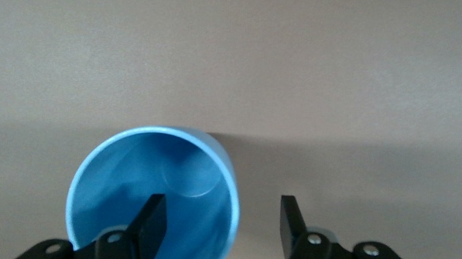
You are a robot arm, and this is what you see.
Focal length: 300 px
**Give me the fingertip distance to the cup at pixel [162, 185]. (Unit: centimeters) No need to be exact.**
8 centimeters

